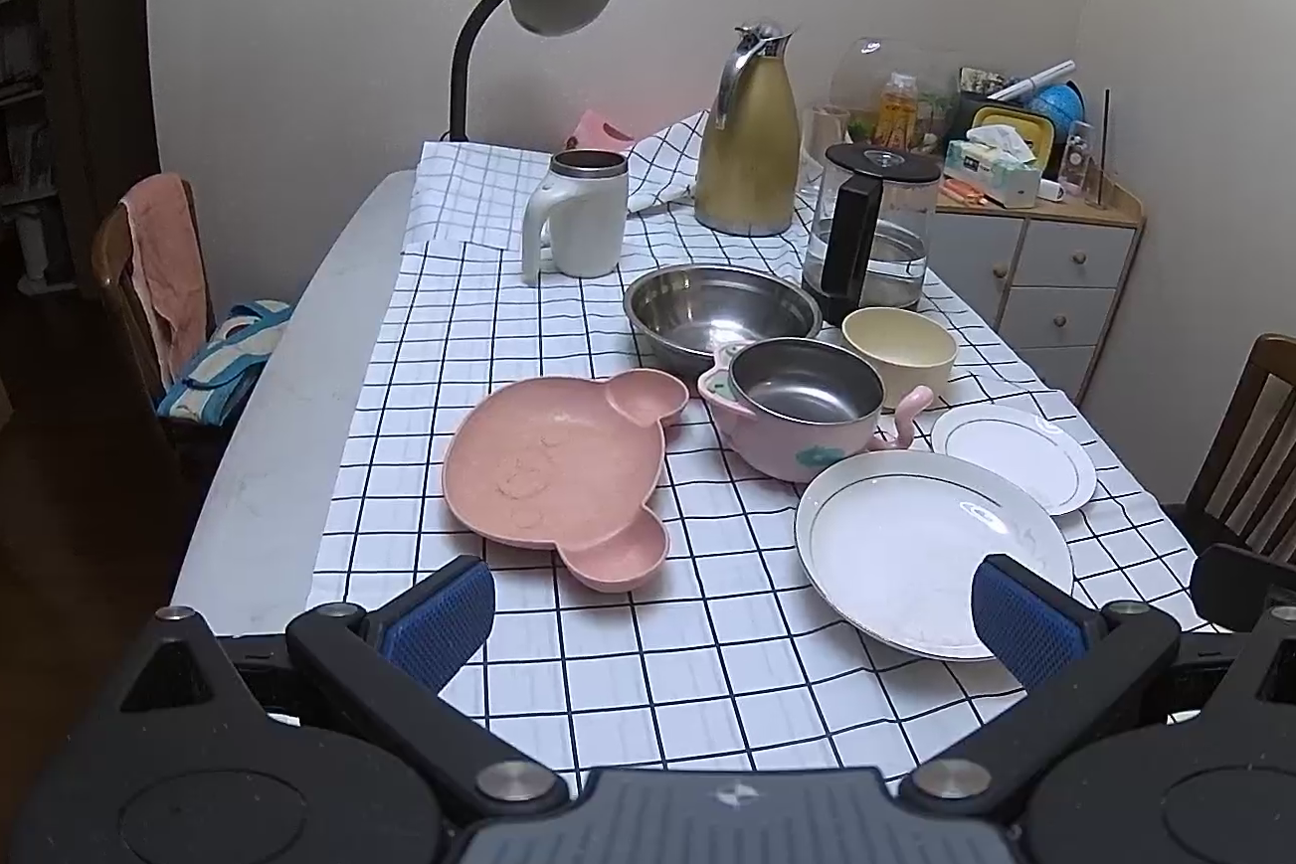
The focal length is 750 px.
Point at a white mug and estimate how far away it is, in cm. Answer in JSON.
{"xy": [580, 198], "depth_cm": 78.3}
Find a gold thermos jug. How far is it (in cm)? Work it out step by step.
Position in the image: (745, 185)
Opposite edges: (707, 123), (798, 133)
Span in pixels = sqrt((798 - 707)^2 + (133 - 123)^2) = 92 px
Physical span ≈ 12.4 cm
Depth = focal length * physical span / span in pixels = 750 * 12.4 / 92 = 101.1 cm
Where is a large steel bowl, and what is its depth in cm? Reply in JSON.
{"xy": [690, 310], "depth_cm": 75.0}
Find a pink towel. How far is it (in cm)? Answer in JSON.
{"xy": [165, 274], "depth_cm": 98.0}
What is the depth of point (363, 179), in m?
1.203
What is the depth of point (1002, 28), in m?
1.354
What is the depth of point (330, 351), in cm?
66.2
